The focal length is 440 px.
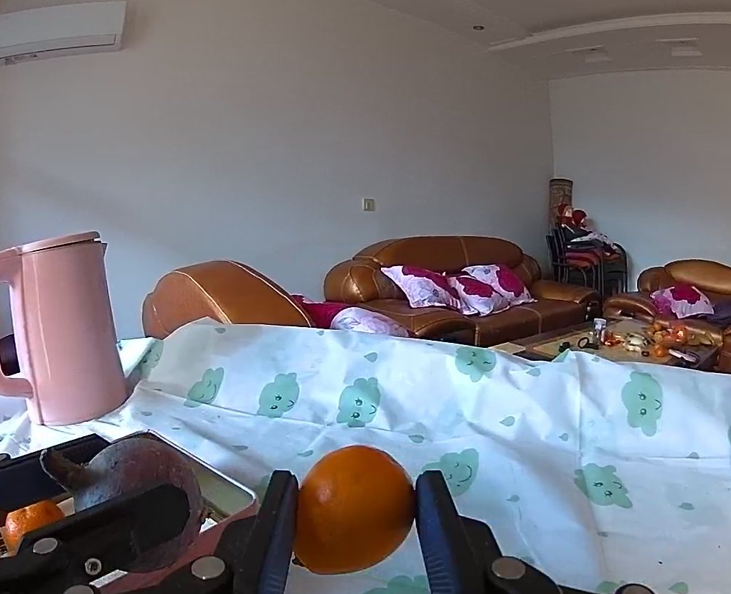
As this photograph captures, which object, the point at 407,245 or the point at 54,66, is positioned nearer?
the point at 54,66

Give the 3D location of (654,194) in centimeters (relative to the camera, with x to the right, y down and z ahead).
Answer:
(278.2, -111.2, 354.9)

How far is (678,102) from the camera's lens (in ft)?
10.431

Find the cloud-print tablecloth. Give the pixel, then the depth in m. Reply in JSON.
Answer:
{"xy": [600, 486], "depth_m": 0.280}

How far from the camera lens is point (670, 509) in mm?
239

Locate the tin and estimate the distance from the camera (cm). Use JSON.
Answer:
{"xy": [234, 493], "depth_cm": 23.4}

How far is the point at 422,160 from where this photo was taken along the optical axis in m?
3.389

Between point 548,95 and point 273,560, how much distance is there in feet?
17.543

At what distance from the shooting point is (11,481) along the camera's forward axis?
0.109m

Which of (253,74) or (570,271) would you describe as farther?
(570,271)

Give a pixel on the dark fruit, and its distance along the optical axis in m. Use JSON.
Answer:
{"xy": [140, 468], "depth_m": 0.118}

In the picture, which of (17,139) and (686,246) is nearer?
(17,139)

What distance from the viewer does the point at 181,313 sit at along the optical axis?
1.533m

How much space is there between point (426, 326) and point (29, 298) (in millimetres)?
1987

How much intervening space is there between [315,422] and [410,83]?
3420 mm

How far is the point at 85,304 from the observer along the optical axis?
1.412 feet

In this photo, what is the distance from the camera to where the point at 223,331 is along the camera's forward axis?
21.32 inches

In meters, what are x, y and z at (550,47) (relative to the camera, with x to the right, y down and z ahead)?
(1.756, -2.481, 3.502)

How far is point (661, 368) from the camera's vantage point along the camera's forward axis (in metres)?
0.370

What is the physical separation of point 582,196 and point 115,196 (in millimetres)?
4258
